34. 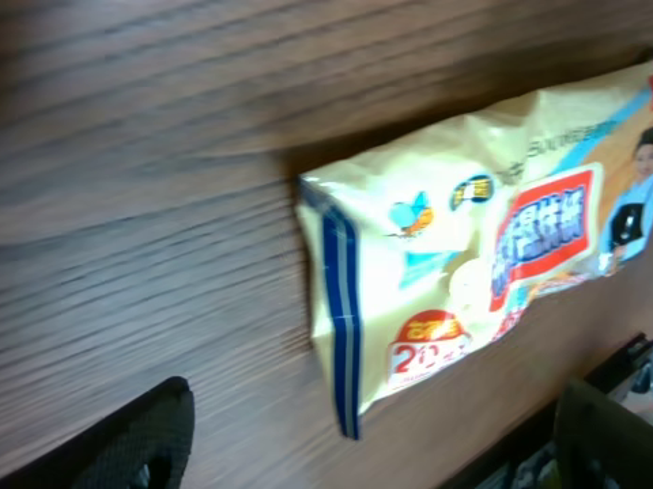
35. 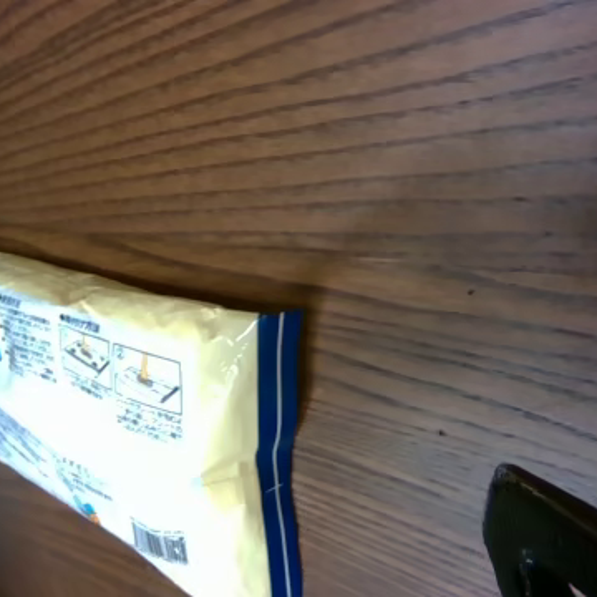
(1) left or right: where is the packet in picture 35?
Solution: left
